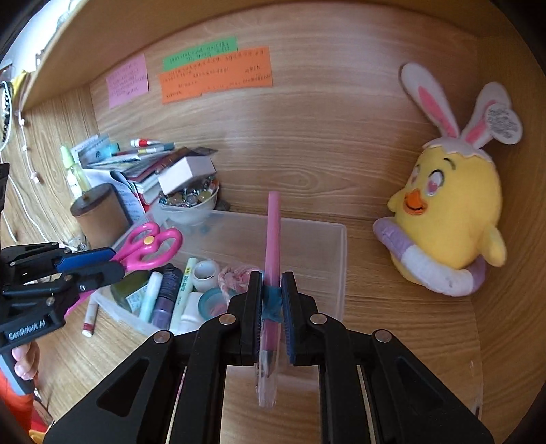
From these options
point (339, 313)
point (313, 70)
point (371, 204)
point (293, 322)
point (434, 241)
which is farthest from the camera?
point (371, 204)

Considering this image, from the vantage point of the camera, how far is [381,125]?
0.24m

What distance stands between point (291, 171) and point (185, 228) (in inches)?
7.22

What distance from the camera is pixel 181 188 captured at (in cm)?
32.5

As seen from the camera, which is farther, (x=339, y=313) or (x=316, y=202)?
(x=316, y=202)

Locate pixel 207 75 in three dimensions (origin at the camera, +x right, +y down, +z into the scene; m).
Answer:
(-0.097, -0.237, 0.259)

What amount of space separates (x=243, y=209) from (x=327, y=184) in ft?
0.53

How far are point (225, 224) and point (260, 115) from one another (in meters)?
0.17

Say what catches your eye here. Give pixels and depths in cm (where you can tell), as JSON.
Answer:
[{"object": "scissors", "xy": [151, 245], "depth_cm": 15.5}, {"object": "yellow chick plush", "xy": [447, 218], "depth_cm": 14.6}, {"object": "white-red stick", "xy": [89, 318]}, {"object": "pink pen", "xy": [273, 235], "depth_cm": 13.3}]

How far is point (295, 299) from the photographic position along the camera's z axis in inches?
3.64

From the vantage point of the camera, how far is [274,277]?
0.393 ft

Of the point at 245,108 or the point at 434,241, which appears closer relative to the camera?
the point at 434,241

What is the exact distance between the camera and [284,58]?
220 mm

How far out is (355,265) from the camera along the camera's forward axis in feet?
0.85

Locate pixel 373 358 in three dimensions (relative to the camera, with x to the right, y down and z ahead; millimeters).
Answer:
(38, 48, 58)

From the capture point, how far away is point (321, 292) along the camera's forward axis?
232 mm

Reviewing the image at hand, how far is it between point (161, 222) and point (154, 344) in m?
0.26

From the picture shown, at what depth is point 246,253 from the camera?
0.28 meters
